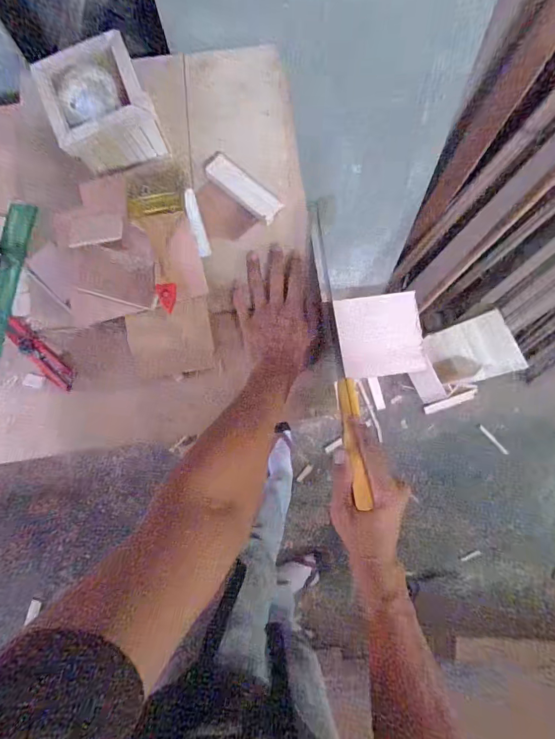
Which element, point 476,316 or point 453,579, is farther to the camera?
point 453,579

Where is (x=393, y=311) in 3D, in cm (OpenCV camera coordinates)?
(16.2, -8.1, 52.1)

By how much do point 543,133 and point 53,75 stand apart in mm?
899

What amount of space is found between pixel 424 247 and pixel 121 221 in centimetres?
90.2

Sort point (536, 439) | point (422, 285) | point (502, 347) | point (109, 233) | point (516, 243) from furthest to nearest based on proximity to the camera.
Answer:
point (536, 439), point (422, 285), point (502, 347), point (516, 243), point (109, 233)

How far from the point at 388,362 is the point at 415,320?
6.9cm

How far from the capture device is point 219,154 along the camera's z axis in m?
0.531

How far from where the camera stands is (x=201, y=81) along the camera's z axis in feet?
1.798

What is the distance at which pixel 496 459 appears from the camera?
1.298 m

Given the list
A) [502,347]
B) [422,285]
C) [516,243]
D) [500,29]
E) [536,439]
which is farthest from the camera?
[536,439]

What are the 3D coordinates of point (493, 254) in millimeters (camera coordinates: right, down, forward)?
(588, -315, 1015)

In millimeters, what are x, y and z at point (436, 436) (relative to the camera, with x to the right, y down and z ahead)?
(554, 233, 1300)

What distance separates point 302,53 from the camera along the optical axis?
61.7 cm

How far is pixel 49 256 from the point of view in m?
0.520

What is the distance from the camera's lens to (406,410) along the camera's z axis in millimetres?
1295

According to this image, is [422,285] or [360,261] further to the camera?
[422,285]

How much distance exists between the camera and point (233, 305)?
1.683ft

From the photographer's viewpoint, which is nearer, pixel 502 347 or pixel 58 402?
pixel 58 402

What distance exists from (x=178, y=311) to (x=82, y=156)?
0.219 meters

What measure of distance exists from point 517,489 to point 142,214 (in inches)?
56.81

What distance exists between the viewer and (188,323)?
493 mm

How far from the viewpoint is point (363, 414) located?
130.5cm

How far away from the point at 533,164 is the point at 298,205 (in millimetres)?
655
